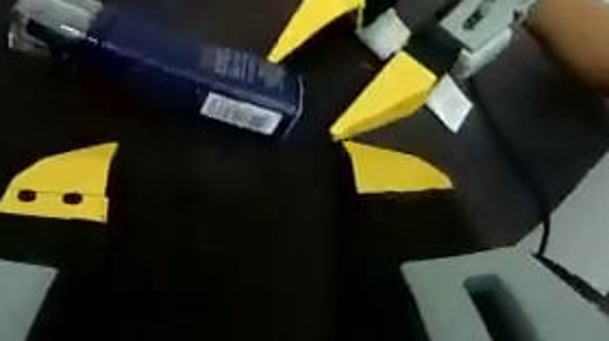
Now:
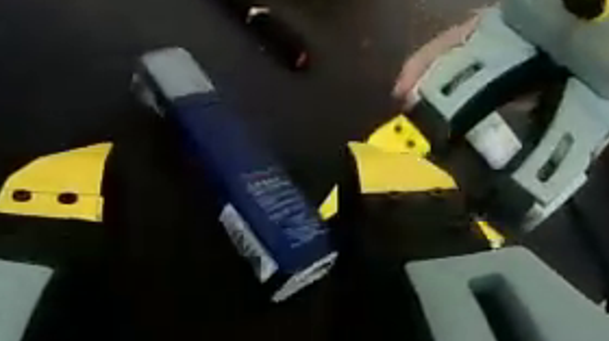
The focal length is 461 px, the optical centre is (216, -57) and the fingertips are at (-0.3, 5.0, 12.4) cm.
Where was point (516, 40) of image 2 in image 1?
out of view
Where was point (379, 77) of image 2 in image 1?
out of view
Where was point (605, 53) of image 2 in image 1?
out of view
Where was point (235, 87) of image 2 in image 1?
[135, 5]
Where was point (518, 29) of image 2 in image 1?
out of view
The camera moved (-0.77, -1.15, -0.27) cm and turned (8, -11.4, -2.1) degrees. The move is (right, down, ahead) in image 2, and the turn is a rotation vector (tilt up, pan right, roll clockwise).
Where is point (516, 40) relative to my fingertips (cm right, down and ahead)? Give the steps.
Same point in image 1: out of view, so can't triangulate
Estimated depth ≈ 17.6 cm
Right of the camera ≈ 13.8 cm
Down from the camera ≈ 4.5 cm
Offset = (right, down, depth) - fingertips = (13.8, 4.5, 17.6) - (-0.3, 5.0, 12.4) = (14.1, -0.5, 5.2) cm
Would the fingertips close on that exact spot? no
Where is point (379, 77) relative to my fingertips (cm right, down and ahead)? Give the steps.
Same point in image 1: out of view, so can't triangulate
Estimated depth ≈ 29.2 cm
Right of the camera ≈ 11.1 cm
Down from the camera ≈ 9.1 cm
Offset = (right, down, depth) - fingertips = (11.1, 9.1, 29.2) - (-0.3, 5.0, 12.4) = (11.4, 4.1, 16.8) cm
Would the fingertips close on that exact spot? no
